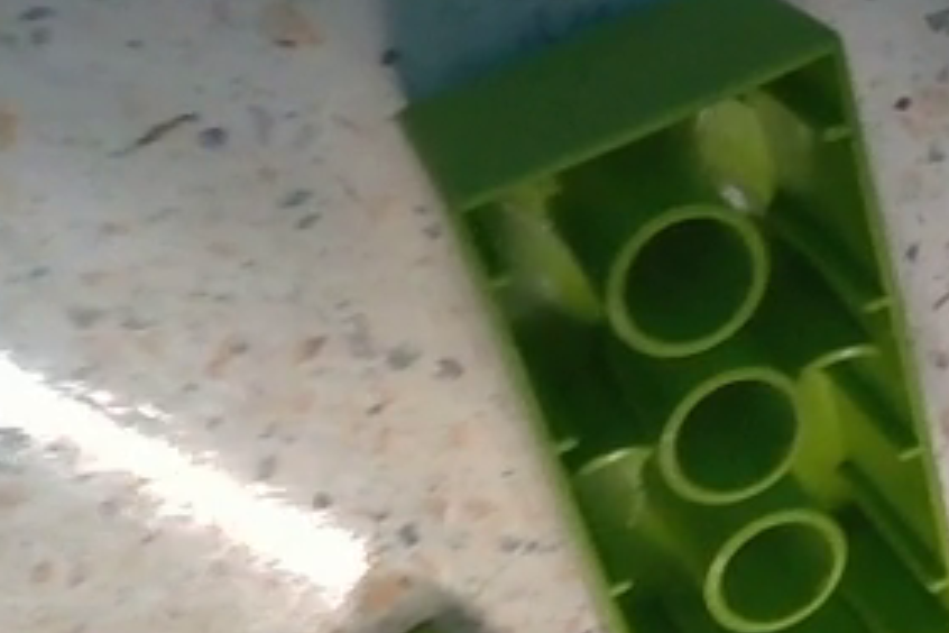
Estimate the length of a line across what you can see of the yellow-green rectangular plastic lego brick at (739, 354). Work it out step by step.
Physical span ≈ 3.1 cm
Edges: (544, 436), (898, 288)
Span in the image = sqrt((898 - 544)^2 + (436 - 288)^2) = 384 px
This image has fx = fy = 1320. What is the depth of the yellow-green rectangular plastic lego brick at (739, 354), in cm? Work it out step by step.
Distance from the camera = focal length * physical span / span in the image = 1320 * 3.1 / 384 = 10.7 cm
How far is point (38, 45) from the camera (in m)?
0.104
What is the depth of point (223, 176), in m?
0.112
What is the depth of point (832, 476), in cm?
12.9
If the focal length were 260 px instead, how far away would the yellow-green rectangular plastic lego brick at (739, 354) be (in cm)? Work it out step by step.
Distance from the camera = focal length * physical span / span in the image = 260 * 3.1 / 384 = 2.1 cm
